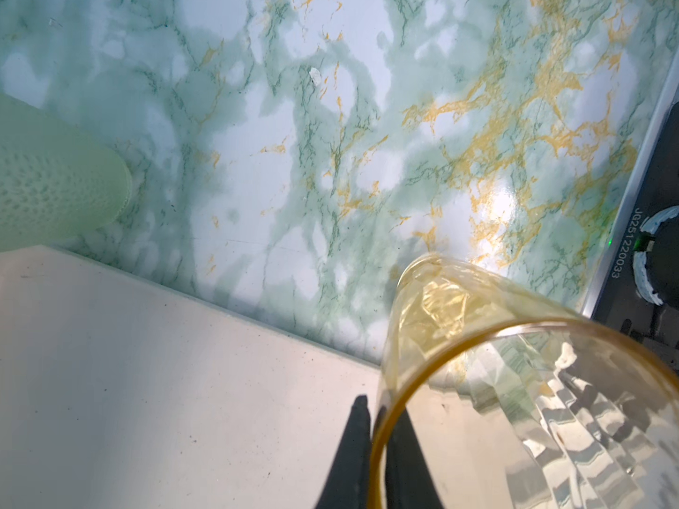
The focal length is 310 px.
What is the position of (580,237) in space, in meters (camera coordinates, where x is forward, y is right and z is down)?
(0.198, 0.166, -0.011)

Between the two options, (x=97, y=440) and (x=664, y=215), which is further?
(x=97, y=440)

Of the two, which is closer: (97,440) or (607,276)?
(607,276)

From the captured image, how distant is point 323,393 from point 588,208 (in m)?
0.215

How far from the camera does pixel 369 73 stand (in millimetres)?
200

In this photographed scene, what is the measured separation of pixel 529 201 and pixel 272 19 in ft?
0.674

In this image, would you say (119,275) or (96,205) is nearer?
(96,205)

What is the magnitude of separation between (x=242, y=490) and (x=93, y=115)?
252 millimetres

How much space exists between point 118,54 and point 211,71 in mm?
60

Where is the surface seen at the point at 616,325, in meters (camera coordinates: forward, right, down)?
(0.192, 0.184, 0.045)

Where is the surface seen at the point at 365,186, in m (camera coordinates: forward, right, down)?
(0.207, 0.019, -0.044)

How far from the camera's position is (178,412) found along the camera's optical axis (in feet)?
0.756

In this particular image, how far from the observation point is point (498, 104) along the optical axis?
0.637 ft

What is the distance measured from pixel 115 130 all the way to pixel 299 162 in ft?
0.395

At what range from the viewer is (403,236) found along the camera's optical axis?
0.683ft

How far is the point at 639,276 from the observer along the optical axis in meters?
0.183

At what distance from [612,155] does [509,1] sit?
0.394ft

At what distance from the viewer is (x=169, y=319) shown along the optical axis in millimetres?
223

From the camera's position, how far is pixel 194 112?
0.700 feet

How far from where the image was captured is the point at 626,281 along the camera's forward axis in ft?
0.622

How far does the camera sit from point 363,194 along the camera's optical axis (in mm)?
208
